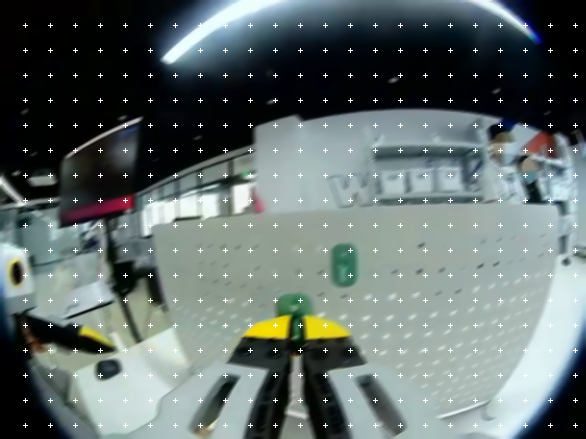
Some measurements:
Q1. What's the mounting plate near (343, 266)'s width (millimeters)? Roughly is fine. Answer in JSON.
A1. {"answer_mm": 26}

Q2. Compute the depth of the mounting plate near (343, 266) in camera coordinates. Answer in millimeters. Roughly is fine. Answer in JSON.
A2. {"answer_mm": 187}

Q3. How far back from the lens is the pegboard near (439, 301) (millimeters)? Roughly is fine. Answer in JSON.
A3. {"answer_mm": 151}

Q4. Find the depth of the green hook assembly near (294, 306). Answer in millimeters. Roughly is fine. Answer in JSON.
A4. {"answer_mm": 120}

